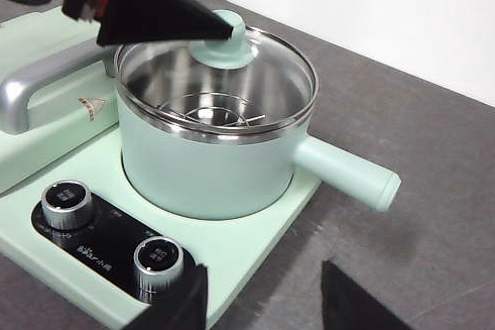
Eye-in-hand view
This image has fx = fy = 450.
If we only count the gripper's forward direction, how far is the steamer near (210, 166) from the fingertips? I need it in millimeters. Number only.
198
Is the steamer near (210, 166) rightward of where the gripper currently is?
no
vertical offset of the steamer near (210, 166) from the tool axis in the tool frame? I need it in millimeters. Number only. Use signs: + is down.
43
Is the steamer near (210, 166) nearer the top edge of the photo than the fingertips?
yes
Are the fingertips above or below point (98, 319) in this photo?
above
